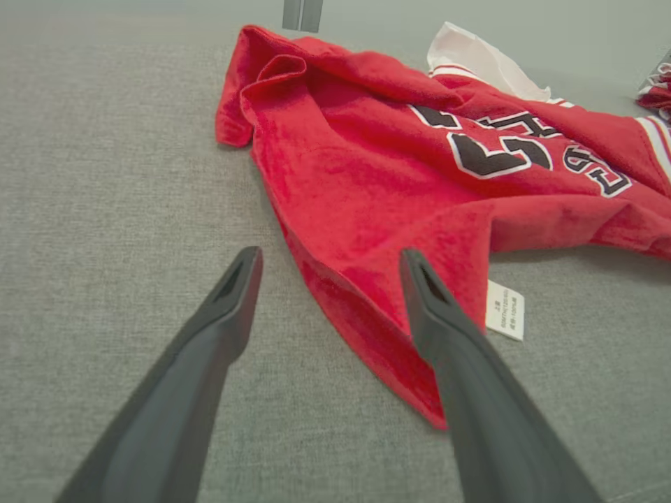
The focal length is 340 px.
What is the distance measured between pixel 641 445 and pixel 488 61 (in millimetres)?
285

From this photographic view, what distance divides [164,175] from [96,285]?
0.232ft

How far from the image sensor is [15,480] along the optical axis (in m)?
0.105

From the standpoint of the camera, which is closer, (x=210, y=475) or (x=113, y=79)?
(x=210, y=475)

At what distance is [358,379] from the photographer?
0.147 m

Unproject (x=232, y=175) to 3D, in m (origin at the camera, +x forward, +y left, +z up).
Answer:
(0.191, 0.059, 0.044)

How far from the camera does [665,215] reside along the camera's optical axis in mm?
223

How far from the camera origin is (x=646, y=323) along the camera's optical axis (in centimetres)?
19.8

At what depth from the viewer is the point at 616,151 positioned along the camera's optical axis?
0.783ft

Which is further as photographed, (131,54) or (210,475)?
(131,54)

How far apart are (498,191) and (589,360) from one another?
103 mm

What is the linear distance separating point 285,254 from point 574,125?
0.230 meters

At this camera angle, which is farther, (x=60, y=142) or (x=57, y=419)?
(x=60, y=142)

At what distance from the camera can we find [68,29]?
0.273 m

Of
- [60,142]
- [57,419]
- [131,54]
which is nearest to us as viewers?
[57,419]

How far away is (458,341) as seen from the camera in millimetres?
73

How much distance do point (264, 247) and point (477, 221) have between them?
102 mm

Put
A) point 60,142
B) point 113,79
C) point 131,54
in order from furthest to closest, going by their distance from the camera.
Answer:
point 131,54 → point 113,79 → point 60,142

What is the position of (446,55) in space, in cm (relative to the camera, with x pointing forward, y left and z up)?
(28.8, -9.5, 16.9)

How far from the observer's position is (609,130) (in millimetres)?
243

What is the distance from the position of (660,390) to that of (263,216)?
228mm

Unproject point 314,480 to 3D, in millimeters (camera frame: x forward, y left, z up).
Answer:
(127, 8, -86)

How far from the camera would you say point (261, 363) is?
14.1 cm
